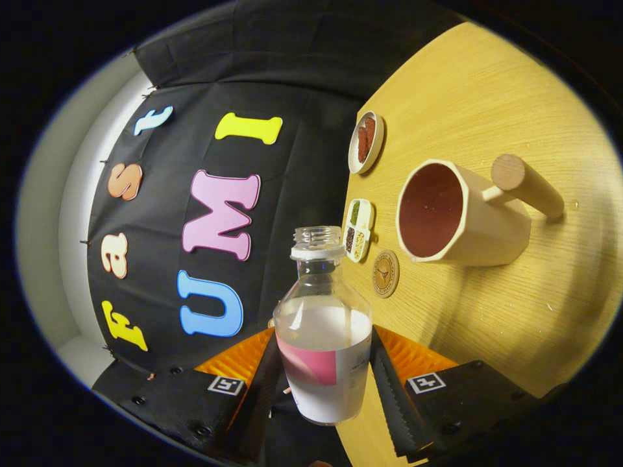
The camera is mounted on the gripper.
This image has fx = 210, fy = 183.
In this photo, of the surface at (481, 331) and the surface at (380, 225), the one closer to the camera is the surface at (481, 331).
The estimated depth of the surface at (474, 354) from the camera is 12.9 cm.
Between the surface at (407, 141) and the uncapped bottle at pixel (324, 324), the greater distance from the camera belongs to the surface at (407, 141).
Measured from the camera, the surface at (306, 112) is 80.2 cm away.
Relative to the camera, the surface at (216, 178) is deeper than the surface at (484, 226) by 64.8 cm.
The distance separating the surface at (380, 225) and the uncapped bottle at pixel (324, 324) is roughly 35.3 cm.
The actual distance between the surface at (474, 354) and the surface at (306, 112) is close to 102.9 cm.
